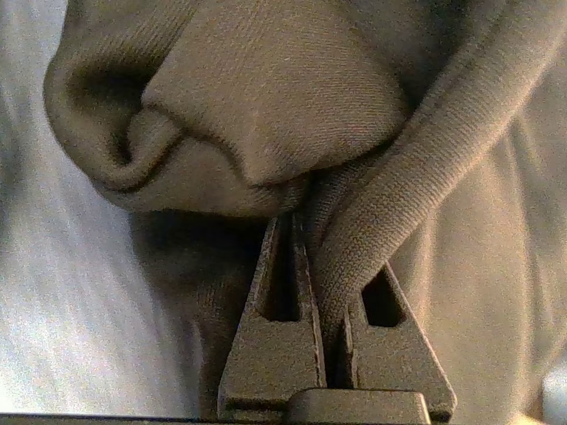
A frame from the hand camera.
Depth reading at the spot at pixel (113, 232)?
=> about 111 millimeters
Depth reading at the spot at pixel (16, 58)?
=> about 97 millimeters
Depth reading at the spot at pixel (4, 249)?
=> about 96 millimeters
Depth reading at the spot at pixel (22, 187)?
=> about 98 millimeters
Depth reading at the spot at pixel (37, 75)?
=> about 101 millimeters
